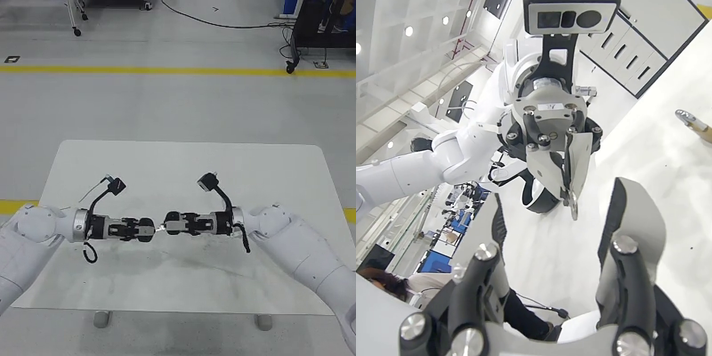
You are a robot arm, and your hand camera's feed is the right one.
Between point x=502, y=12 and point x=549, y=54, the one more in the foreground is point x=549, y=54.
Subtracting the depth of point x=538, y=70 from that of point x=406, y=213 gives 460 cm.
The estimated distance from the lock at x=702, y=128 to point x=535, y=14 is 22 cm.
The depth of the lock at x=702, y=128 is 25 cm.
Of the two, point x=425, y=95 and point x=488, y=69, the farther is point x=488, y=69.
The z-distance from the camera to point x=535, y=14 is 16 cm.
Going straight from point x=425, y=95 to point x=488, y=69 covers 194 cm.
Measured point to point, point x=502, y=12 and point x=406, y=213 are 539 cm apart.
